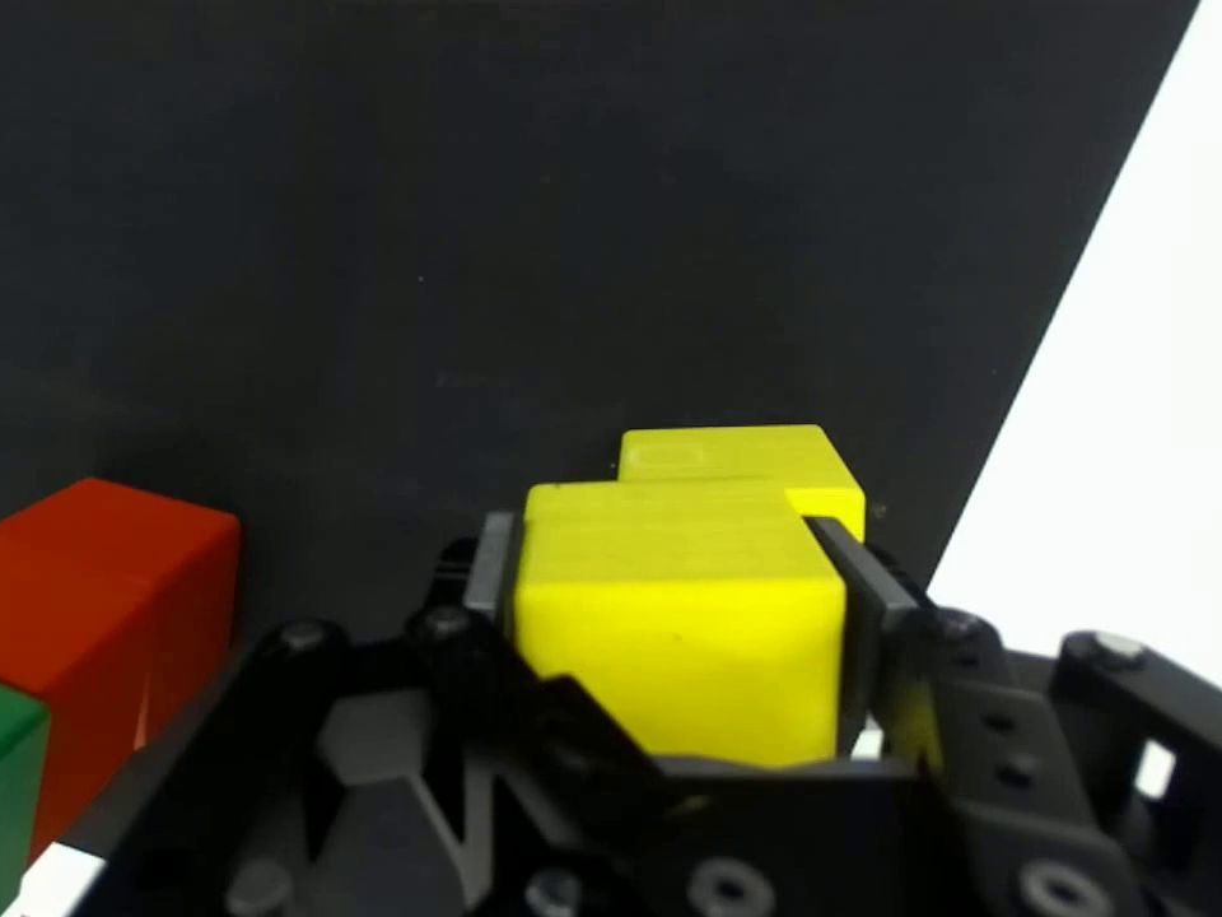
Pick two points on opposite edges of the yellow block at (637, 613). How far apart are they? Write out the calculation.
Physical size ≈ 5.0 cm
Opposite edges: (514, 606), (842, 626)
Size in pixels = √((842 - 514)² + (626 - 606)²) = 329 px
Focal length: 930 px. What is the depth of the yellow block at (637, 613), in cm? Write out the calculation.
Depth = focal length · physical size / size in pixels = 930 · 5.0 / 329 = 14.1 cm
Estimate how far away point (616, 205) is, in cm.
23.4
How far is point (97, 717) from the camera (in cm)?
20.2
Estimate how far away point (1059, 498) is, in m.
0.242
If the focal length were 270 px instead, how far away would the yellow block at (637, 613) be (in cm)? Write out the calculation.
Depth = focal length · physical size / size in pixels = 270 · 5.0 / 329 = 4.1 cm
